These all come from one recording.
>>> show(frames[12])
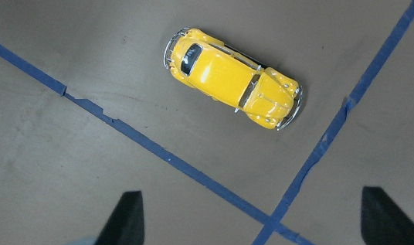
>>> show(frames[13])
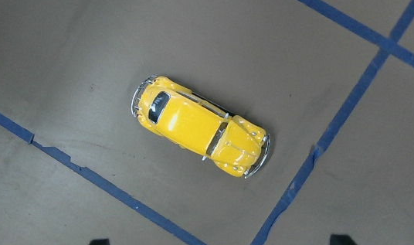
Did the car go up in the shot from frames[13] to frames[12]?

yes

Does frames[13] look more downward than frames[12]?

no

